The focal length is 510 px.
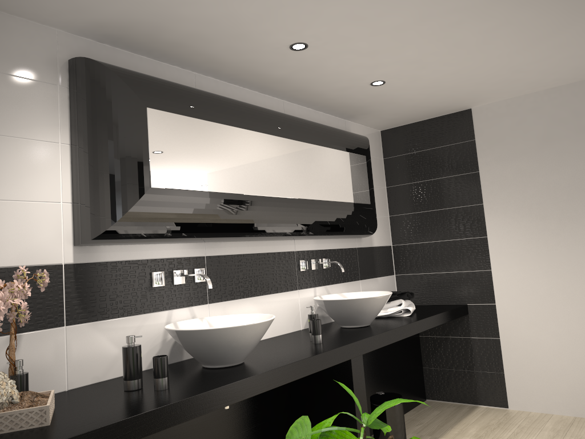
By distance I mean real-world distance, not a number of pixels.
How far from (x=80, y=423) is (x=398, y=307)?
2682 mm

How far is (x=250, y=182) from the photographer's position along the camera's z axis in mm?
2981

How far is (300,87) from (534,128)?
6.50ft

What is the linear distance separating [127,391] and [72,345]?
362mm

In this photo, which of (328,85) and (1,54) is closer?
(1,54)

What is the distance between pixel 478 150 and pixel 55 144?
3366 mm

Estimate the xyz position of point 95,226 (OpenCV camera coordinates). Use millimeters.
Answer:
(-892, 105, 2295)

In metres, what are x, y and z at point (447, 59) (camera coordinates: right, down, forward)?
(0.99, -0.91, 3.23)

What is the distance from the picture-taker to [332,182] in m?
3.67

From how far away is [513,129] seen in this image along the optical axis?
4.18m

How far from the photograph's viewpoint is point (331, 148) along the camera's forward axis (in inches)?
146

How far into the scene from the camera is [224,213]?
281 cm

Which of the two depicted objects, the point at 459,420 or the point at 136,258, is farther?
the point at 459,420

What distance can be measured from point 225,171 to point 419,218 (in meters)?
2.42

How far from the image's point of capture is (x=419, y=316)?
3774 mm

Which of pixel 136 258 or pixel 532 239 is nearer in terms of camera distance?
pixel 136 258

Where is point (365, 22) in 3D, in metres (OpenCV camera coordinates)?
(0.38, -0.94, 2.62)

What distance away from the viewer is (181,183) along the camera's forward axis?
8.43 feet

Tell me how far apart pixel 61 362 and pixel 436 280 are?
10.7 ft

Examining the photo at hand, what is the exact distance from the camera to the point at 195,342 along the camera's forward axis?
2366mm

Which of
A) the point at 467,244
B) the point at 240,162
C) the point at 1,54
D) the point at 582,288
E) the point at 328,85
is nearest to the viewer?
the point at 1,54

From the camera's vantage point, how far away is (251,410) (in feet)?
9.33

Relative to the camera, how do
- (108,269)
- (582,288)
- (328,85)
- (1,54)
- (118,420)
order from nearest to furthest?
(118,420) → (1,54) → (108,269) → (328,85) → (582,288)
